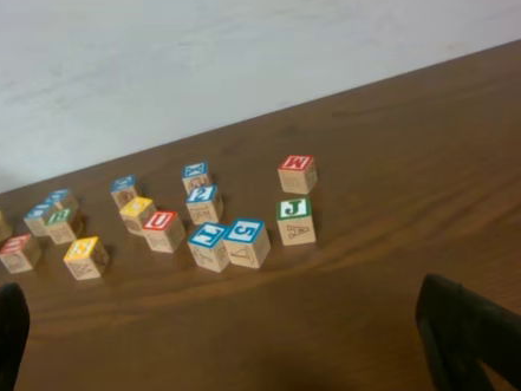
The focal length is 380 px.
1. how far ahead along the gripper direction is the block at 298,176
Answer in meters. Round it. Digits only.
0.30
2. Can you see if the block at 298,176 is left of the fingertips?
no
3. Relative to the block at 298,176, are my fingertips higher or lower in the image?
lower
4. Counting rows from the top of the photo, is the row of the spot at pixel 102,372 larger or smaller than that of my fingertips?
larger
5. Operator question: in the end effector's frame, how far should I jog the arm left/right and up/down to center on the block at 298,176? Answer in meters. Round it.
0.09 right and 0.10 down
